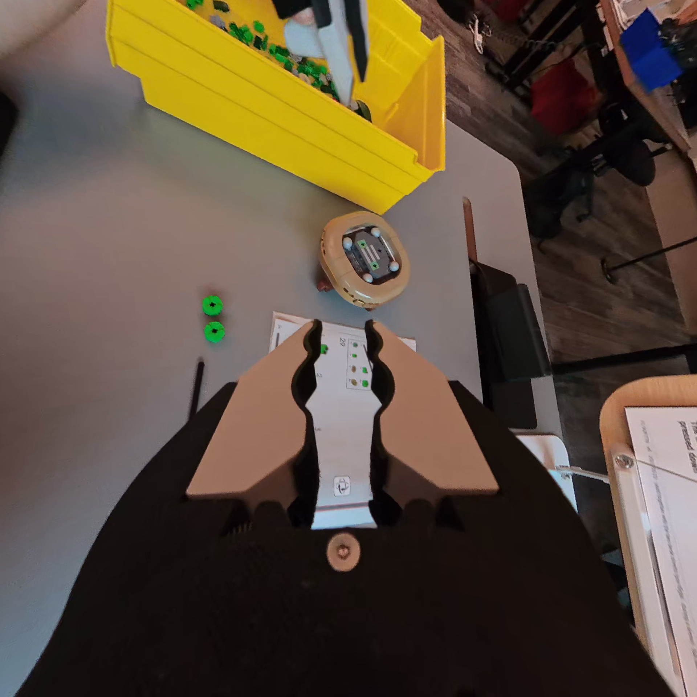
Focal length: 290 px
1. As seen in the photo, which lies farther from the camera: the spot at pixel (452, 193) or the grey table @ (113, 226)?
the spot at pixel (452, 193)
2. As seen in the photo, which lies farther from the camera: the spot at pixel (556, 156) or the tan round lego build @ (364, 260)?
the spot at pixel (556, 156)
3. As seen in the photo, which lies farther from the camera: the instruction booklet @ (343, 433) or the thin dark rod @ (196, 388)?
the instruction booklet
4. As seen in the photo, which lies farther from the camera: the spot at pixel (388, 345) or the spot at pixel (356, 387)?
the spot at pixel (356, 387)
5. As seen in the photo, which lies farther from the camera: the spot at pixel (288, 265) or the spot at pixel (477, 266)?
the spot at pixel (477, 266)
